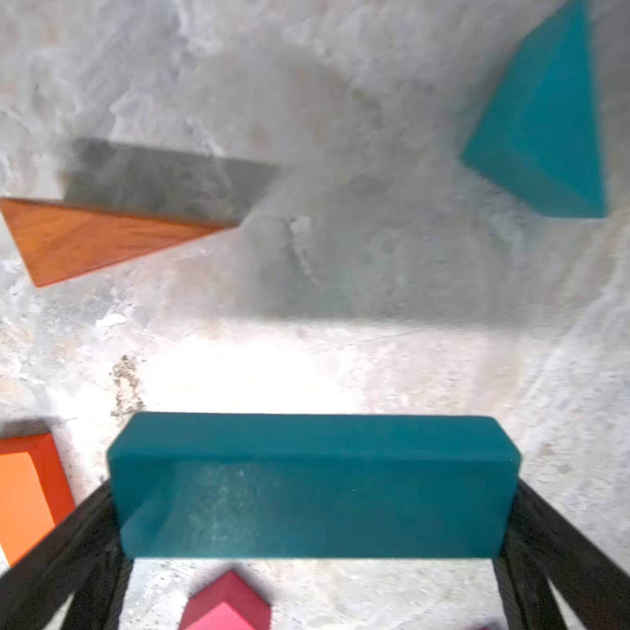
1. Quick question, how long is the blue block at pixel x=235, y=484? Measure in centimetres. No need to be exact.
I'd put the blue block at pixel x=235, y=484 at 9 centimetres.
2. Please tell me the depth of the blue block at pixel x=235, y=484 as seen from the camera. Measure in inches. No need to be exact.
Looks like 3 inches.
